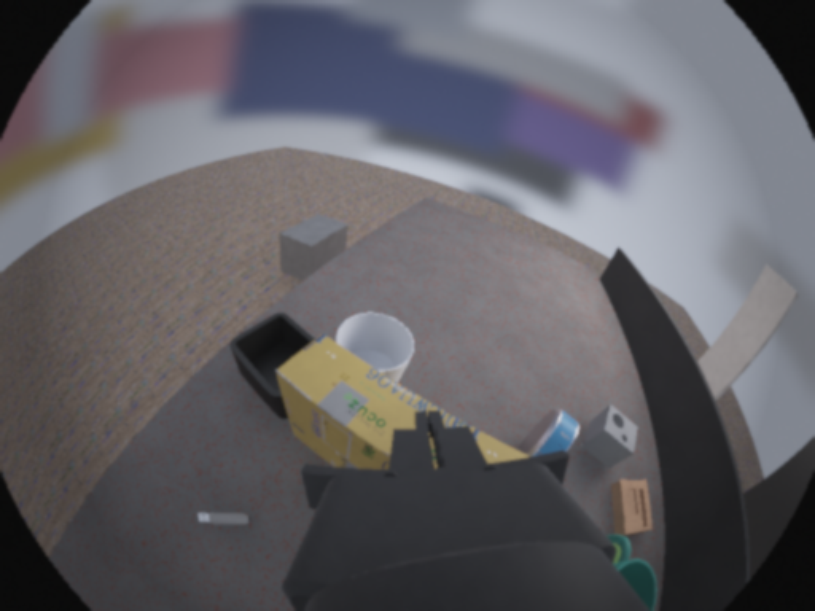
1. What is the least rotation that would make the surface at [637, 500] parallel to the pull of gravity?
89°.
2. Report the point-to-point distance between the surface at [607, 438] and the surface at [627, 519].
0.13 meters.
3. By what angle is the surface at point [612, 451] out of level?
90°.
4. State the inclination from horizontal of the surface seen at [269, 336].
90°.
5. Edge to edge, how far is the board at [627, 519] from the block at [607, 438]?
0.03 meters.
